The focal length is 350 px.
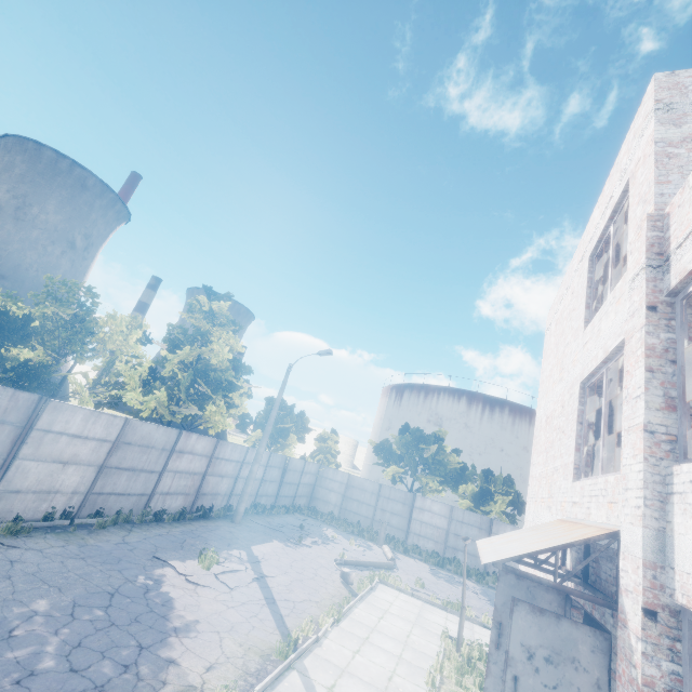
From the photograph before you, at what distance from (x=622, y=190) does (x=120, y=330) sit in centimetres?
2203

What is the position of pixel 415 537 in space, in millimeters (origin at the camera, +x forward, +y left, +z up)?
(26891, -5420, -14916)

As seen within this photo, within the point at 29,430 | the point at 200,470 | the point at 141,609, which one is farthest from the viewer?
the point at 200,470

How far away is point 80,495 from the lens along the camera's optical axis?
1216 centimetres

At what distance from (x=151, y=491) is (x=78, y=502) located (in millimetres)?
3046

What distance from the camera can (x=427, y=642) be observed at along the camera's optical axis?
10953 mm

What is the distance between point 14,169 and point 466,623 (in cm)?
9537

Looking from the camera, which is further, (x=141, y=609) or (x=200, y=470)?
(x=200, y=470)

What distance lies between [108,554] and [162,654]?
4.98 meters

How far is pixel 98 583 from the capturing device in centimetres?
868

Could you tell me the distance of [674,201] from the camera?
472 centimetres

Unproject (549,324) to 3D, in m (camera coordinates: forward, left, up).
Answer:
(13.57, -7.99, 0.83)

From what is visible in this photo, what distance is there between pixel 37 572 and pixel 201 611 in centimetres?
401

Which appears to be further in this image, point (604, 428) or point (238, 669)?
point (238, 669)

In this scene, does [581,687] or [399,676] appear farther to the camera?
[399,676]

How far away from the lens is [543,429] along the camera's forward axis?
1141cm

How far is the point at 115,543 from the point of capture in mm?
11281

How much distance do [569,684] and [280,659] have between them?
6.05 m

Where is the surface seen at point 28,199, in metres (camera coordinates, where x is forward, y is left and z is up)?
(64.81, 59.45, 27.44)

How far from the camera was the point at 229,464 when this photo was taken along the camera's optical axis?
63.9 ft

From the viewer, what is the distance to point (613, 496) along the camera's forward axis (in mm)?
5125

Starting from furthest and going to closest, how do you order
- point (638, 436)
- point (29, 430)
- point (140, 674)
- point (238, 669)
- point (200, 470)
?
point (200, 470), point (29, 430), point (238, 669), point (140, 674), point (638, 436)

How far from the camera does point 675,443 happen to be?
3.94 m
